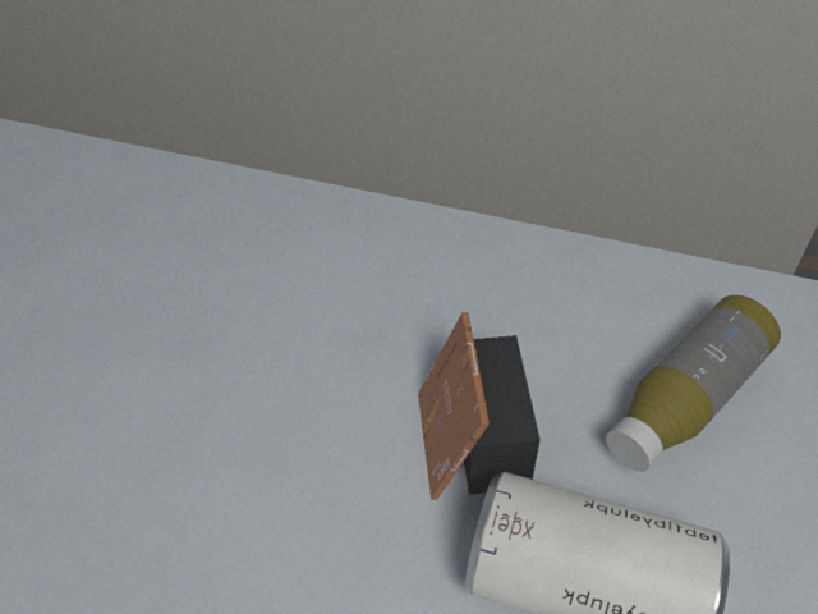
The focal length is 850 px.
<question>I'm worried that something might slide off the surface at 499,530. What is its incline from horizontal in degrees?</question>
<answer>about 20 deg</answer>
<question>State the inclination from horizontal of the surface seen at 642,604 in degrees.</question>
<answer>about 46 deg</answer>
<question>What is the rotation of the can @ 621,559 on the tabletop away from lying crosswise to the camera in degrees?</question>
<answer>about 18 deg</answer>
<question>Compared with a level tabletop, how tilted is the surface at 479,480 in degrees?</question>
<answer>about 90 deg</answer>
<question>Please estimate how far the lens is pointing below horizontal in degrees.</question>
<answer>about 50 deg</answer>
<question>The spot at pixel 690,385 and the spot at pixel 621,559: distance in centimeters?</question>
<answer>about 13.1 centimetres</answer>
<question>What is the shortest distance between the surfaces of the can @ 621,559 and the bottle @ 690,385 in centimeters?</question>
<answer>about 3.9 centimetres</answer>
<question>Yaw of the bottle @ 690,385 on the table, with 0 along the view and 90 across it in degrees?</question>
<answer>about 46 deg</answer>
